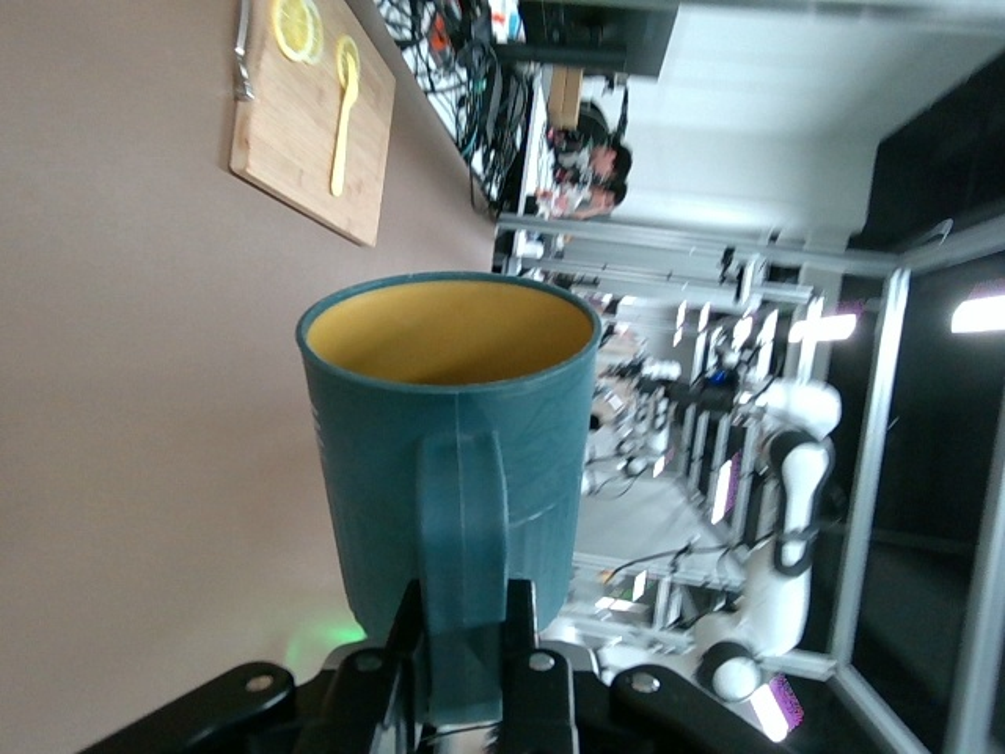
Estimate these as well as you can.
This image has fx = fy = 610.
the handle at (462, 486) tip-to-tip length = 7 cm
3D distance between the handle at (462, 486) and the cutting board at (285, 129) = 58 cm
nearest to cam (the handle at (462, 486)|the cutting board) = the handle
